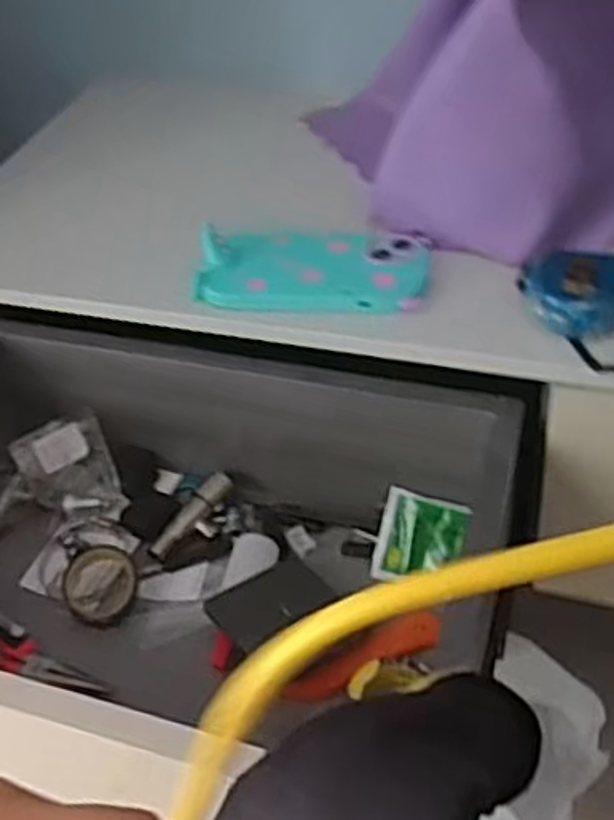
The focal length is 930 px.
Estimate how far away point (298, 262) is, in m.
0.651
